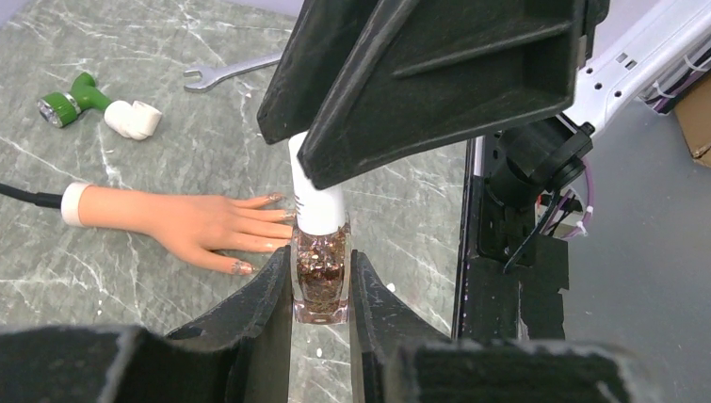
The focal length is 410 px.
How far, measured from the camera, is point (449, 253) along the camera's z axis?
489mm

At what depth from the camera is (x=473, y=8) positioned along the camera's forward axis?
110mm

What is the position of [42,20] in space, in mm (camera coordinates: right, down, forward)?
(-475, -275, 602)

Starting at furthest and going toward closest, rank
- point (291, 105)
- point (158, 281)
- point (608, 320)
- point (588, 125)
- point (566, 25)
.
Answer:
point (608, 320), point (158, 281), point (588, 125), point (291, 105), point (566, 25)

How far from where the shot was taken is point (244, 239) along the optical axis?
436mm

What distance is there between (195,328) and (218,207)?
38.7 centimetres

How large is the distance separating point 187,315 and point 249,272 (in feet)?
0.247

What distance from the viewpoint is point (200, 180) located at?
49.5cm

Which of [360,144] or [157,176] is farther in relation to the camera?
[157,176]

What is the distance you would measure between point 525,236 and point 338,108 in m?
0.448

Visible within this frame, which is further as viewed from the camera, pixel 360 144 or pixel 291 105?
pixel 291 105

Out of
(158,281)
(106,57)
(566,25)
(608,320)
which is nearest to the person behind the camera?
(566,25)

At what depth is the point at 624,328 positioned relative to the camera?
46.6 centimetres

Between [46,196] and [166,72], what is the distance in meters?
0.243

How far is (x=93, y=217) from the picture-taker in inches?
16.43

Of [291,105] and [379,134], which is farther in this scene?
[291,105]

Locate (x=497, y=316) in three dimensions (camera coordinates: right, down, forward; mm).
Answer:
(157, 128, 452)

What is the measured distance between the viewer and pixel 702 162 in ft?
2.014

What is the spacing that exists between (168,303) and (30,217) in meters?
0.194

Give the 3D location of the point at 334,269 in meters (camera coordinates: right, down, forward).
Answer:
(-0.007, 0.022, 0.132)

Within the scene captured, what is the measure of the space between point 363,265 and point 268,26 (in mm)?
633

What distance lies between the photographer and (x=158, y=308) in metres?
0.410

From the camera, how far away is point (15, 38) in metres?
0.576
